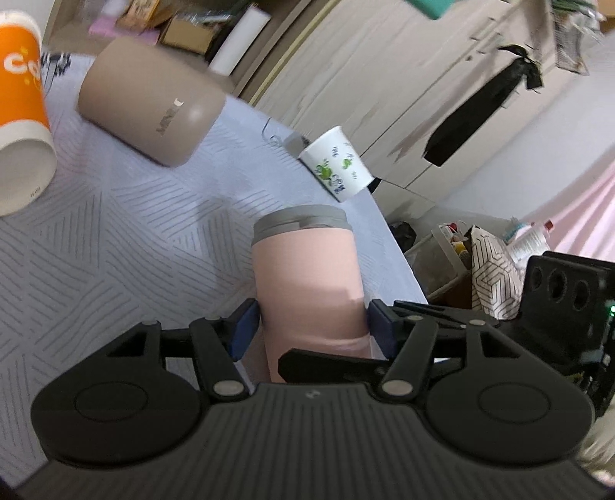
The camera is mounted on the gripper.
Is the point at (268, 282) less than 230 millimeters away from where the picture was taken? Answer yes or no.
Yes.
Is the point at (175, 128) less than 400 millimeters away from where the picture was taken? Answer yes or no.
Yes.
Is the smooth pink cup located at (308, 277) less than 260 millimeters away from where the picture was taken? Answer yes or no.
Yes.
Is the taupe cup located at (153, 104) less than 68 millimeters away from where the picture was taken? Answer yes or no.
No.
